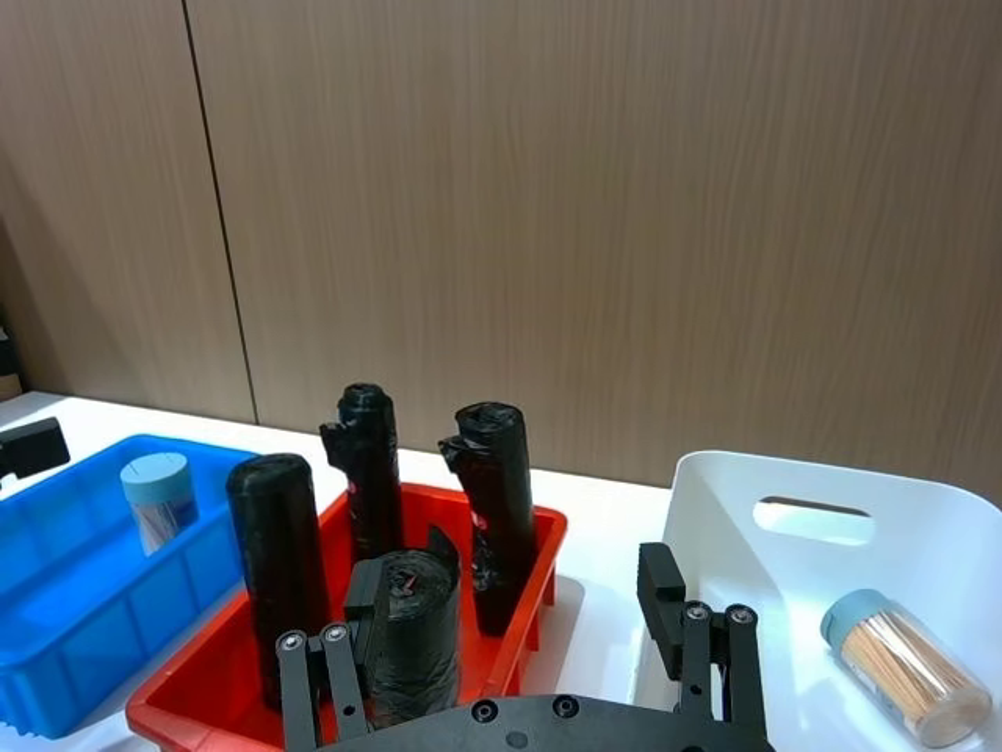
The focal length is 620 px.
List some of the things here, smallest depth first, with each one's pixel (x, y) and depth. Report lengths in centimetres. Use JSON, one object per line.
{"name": "black plastic bag roll", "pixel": [415, 676], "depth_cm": 24.2}
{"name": "black plastic bag roll", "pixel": [271, 502], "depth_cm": 32.6}
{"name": "red plastic basket", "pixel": [205, 697], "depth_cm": 34.3}
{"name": "blue plastic basket", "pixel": [83, 608], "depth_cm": 36.6}
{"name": "black plastic bag roll", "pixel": [489, 458], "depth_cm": 38.7}
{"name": "black plastic bag roll", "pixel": [362, 444], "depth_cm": 43.4}
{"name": "white plastic bin", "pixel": [785, 541], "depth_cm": 45.0}

